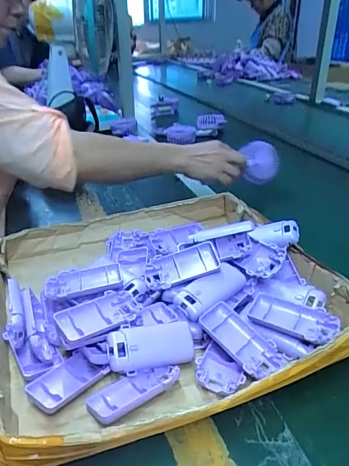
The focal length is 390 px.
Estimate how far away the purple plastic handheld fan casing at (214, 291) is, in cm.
47.2
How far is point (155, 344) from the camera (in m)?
0.411
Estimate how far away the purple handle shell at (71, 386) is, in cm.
40.6
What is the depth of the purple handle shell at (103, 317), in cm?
43.0
